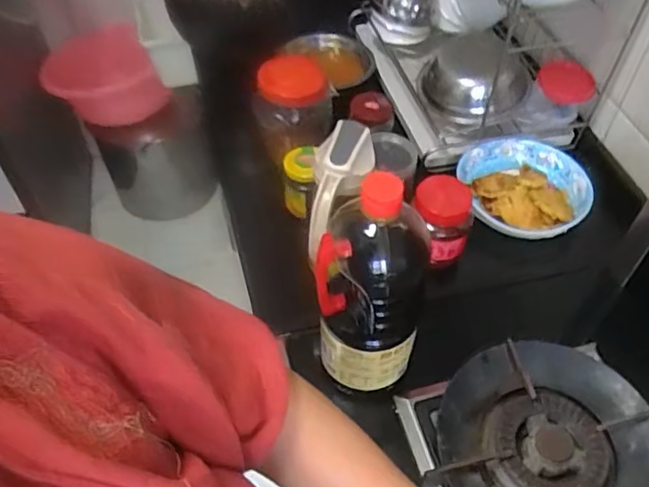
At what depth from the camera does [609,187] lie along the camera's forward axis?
0.934 metres

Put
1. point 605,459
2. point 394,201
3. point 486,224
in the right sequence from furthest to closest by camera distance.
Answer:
point 486,224, point 605,459, point 394,201

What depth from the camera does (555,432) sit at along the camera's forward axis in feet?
1.947

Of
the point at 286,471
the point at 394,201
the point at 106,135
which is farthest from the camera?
the point at 106,135

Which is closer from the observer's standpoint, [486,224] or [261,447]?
[261,447]

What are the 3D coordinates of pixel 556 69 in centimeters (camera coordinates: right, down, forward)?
(34.2, -25.6, 83.6)

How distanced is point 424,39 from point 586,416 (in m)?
0.715

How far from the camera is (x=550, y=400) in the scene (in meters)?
0.614

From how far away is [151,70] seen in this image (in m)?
1.468

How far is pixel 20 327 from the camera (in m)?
0.232

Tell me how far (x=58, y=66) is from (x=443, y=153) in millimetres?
1167

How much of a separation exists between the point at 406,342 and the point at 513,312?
0.287 metres

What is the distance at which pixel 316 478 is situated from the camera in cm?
41.4

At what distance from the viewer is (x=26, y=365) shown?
0.767 feet

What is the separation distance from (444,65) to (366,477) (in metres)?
0.703

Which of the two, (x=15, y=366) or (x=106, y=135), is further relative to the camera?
(x=106, y=135)

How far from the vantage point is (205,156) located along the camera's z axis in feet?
5.396

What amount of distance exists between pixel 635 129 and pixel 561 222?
8.72 inches

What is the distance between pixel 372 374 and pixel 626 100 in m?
0.588

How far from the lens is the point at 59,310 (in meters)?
0.244

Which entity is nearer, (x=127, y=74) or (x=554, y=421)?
(x=554, y=421)

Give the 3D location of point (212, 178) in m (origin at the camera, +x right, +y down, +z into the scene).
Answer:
(-0.312, -0.180, 1.674)

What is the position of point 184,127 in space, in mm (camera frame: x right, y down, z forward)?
(-375, -311, 1630)
